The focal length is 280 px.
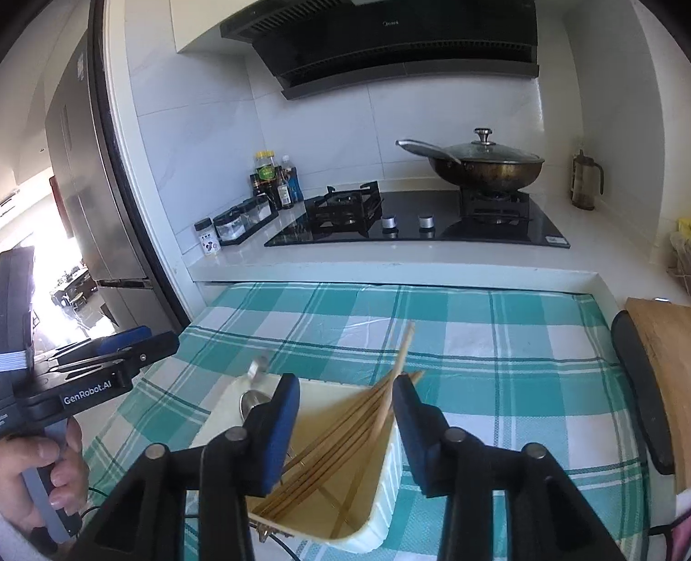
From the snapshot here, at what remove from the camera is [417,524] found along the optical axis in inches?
7.43

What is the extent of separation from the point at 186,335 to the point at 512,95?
3.929ft

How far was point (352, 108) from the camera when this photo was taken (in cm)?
89.9

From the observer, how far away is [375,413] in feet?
0.638

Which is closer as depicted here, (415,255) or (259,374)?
(259,374)

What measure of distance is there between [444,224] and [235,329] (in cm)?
52.4

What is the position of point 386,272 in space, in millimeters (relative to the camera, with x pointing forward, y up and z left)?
(541, 17, -79)

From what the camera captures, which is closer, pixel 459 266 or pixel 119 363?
pixel 119 363

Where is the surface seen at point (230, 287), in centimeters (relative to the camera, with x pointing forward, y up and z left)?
(69.5, -1.3, 30.1)

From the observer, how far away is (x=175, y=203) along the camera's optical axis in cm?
69.9

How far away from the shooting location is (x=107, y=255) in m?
0.854

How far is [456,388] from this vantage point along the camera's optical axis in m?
0.325

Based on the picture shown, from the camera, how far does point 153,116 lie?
0.569m

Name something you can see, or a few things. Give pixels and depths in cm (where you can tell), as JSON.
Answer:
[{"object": "spoon bowl", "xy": [253, 401]}, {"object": "holder", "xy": [381, 484], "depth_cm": 14.2}, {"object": "wooden cutting board", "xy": [674, 369]}, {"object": "chopsticks", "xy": [377, 413], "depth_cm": 19.2}]

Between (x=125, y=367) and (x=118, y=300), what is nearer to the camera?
(x=125, y=367)

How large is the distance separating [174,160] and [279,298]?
1.817 feet

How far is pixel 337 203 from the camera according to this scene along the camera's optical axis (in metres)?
0.784

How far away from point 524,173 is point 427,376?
1.690 ft
